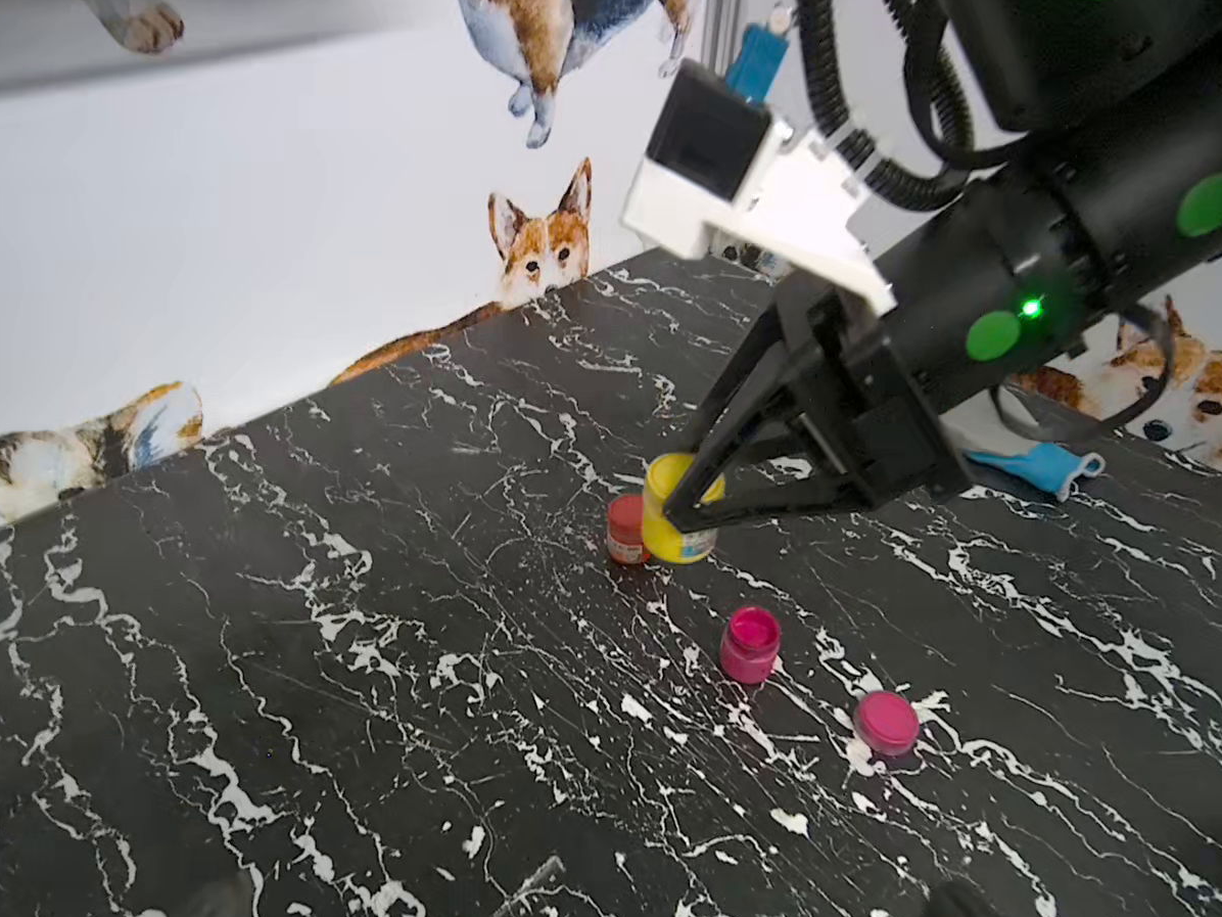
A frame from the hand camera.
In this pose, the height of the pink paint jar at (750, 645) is 3 cm.
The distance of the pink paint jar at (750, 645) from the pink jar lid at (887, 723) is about 9 cm.
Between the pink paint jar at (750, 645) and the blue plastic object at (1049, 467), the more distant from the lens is the blue plastic object.
